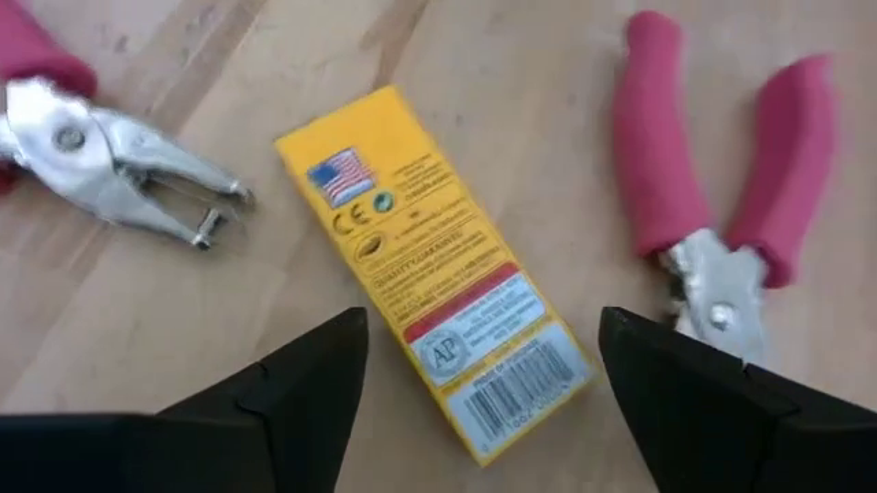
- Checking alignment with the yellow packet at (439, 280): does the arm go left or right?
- The yellow packet at (439, 280)? left.
